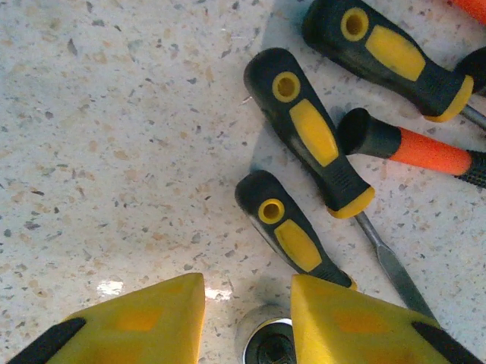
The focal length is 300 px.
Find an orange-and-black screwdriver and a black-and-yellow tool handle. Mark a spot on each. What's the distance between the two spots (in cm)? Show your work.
Orange-and-black screwdriver: at (363, 134), depth ≈ 9.2 cm
Black-and-yellow tool handle: at (277, 83), depth ≈ 8.5 cm
Difference in the image plane ≈ 3.1 cm
Depth difference = 9.2 - 8.5 = 0.7 cm
Straight-line distance = sqrt(difference in the image plane^2 + depth difference^2) = sqrt(3.1^2 + 0.7^2) = 3.2 cm
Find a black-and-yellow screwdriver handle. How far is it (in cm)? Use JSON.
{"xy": [346, 30], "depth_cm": 8.3}
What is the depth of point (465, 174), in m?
0.11
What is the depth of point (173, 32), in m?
0.09
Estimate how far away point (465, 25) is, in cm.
10.2
